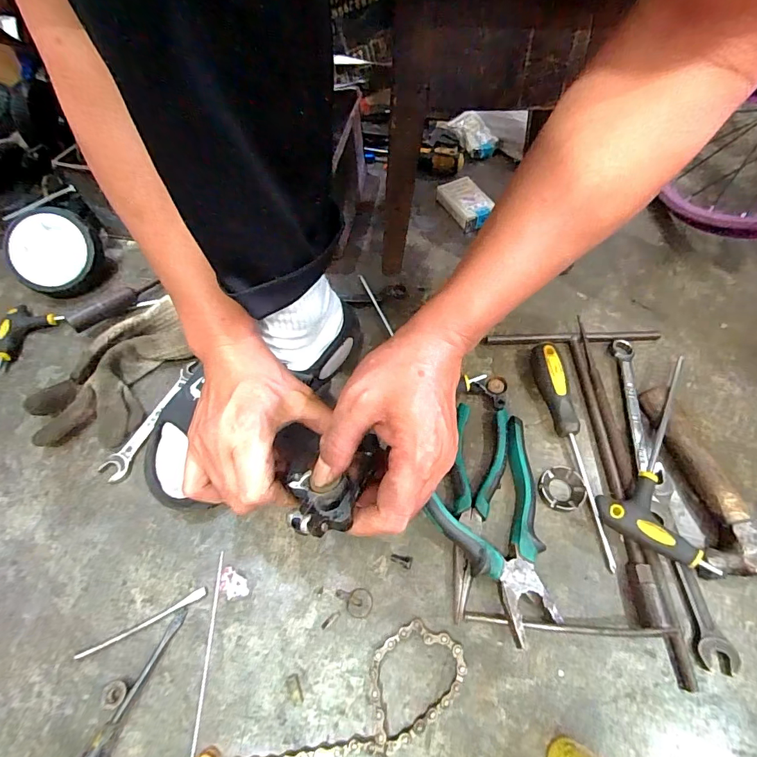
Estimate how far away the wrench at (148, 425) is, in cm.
45.4
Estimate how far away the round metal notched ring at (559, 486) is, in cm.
39.3
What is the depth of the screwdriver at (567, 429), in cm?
40.3
